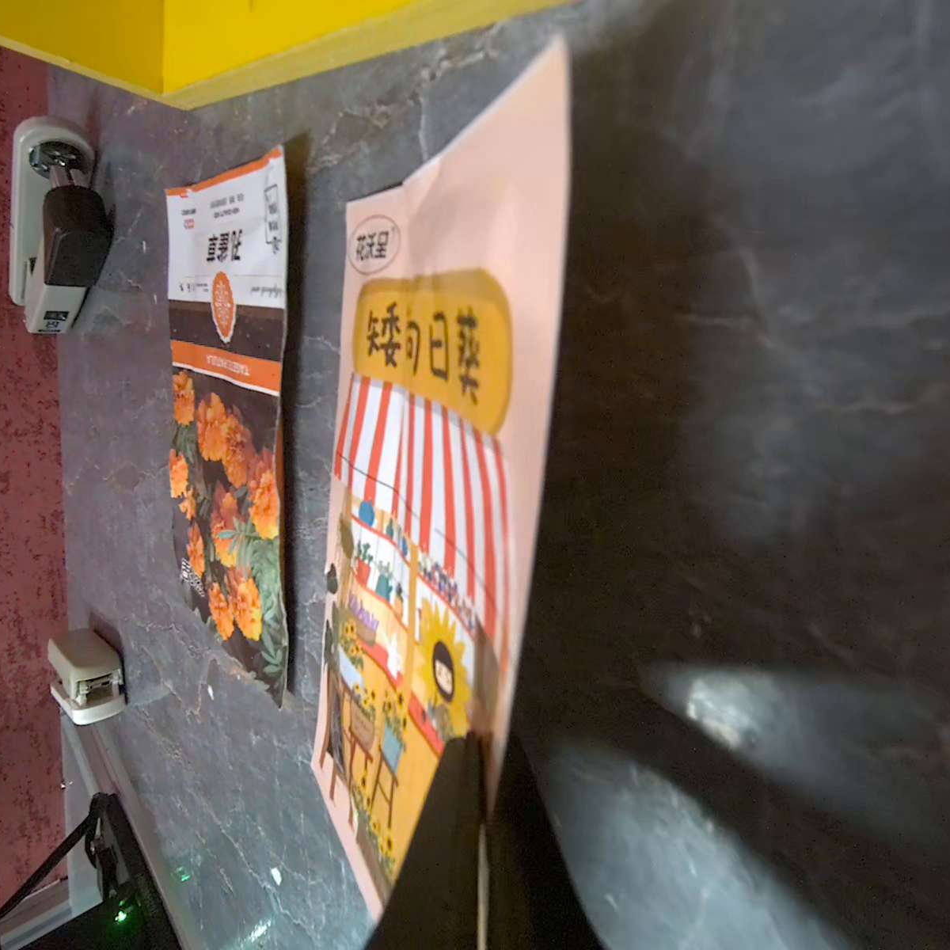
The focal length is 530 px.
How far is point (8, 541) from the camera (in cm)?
50.6
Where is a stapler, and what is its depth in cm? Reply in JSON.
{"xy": [61, 226], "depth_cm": 29.2}
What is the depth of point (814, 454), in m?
0.076
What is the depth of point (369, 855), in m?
0.141
